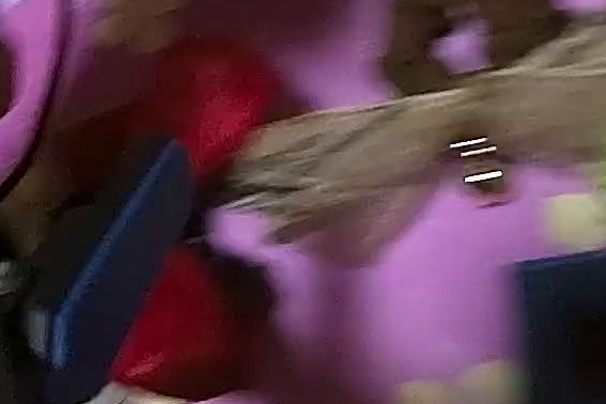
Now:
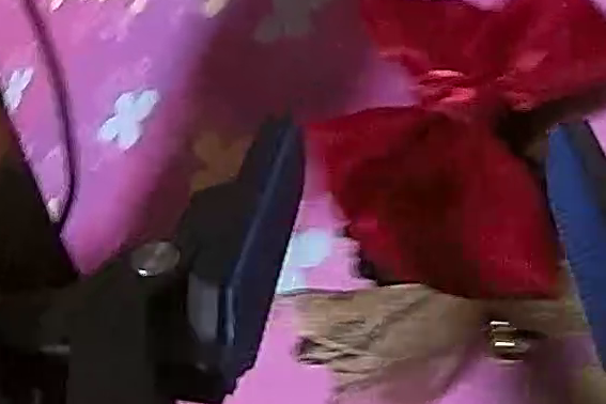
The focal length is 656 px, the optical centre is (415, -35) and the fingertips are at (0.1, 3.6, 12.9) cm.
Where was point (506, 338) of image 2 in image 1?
[481, 166]
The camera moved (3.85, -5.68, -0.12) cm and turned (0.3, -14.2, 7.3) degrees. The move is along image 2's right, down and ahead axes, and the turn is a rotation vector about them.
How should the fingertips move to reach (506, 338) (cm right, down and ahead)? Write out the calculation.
Match in image 1: (481, 166)
Lens distortion: too large to triangulate
Estimated depth ≈ 15.5 cm
Right of the camera ≈ 2.5 cm
Down from the camera ≈ 10.1 cm
Offset = (right, down, depth) - fingertips = (2.5, 10.1, 15.5) - (0.1, 3.6, 12.9) = (2.4, 6.5, 2.6) cm
Is that point where the fingertips would close? no
